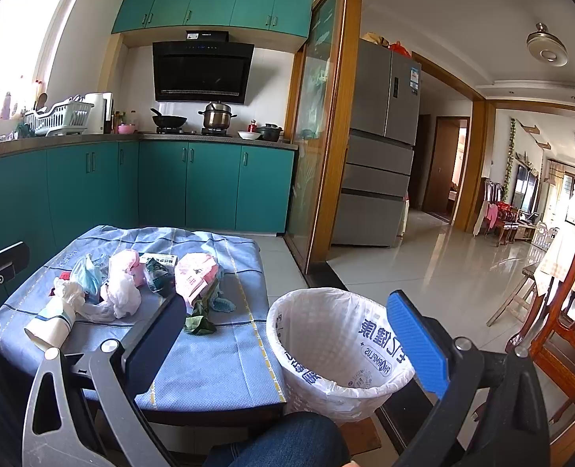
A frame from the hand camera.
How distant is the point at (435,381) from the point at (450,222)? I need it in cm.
My estimate is 474.6 centimeters.
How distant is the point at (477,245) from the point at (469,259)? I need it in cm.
My estimate is 85.2 centimeters.
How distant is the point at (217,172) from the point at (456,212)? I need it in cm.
My estimate is 405.0 centimeters.
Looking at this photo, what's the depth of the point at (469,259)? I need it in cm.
It's roughly 223.4 centimeters from the lens.
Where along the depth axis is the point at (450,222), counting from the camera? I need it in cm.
377.2 centimeters, roughly.
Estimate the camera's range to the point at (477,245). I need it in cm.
Somewhere near 276.0 centimeters.
